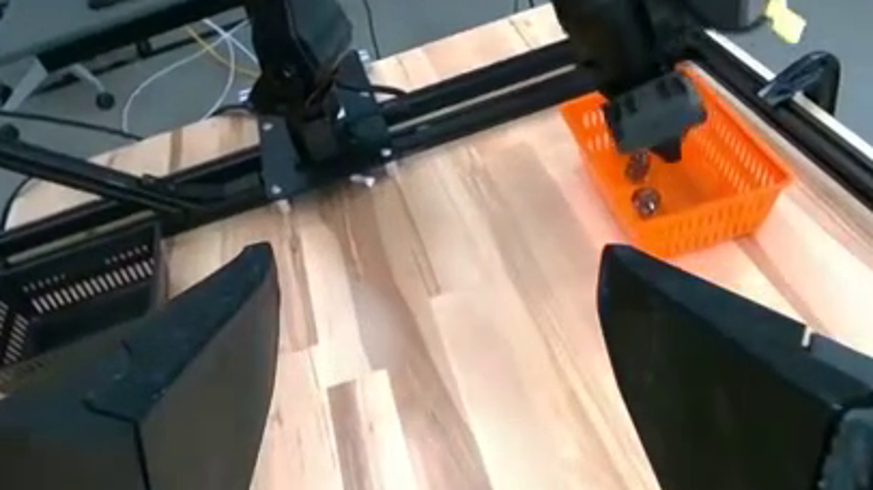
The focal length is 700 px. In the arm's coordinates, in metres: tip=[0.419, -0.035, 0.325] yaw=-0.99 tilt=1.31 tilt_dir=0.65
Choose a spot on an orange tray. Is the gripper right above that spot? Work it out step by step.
Orange tray: pixel (723, 205)
Spot straight below the gripper: below the image
Offset right in the image ≈ 0.152 m
Offset up in the image ≈ 0.282 m
Image right, in the arm's axes = (cos(yaw), sin(yaw)) = (cos(-0.99), sin(-0.99)) = (0.549, -0.836)
Image up, in the arm's axes = (-sin(yaw), cos(yaw)) = (0.836, 0.549)
Move = offset right × image right + offset up × image up = 0.152 × (0.549, -0.836) + 0.282 × (0.836, 0.549) = (0.319, 0.028) m
Target = tip + move = (0.419, -0.035) + (0.319, 0.028) = (0.738, -0.007) m
Distance to move = √(0.319² + 0.028²) = 0.320 m
Lined up (within 0.02 m)? 0.320 ≥ 0.02, so no
